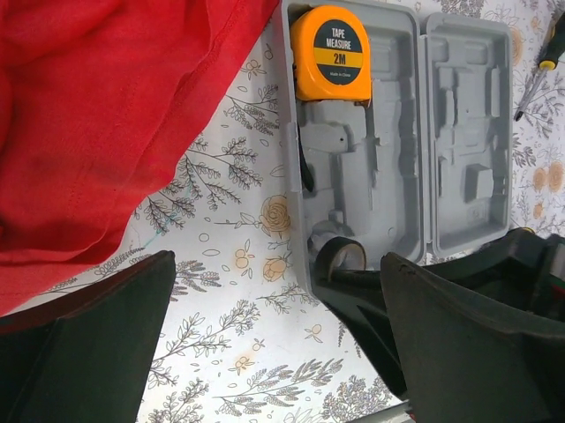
Question: If the two vertical halves of the frame changed places, would the part of the red cloth @ (112, 84) be found to the right of the centre line?
Answer: yes

Question: After exchanging the two side halves of this picture, would the left half contain the part of the red cloth @ (112, 84)?
Answer: no

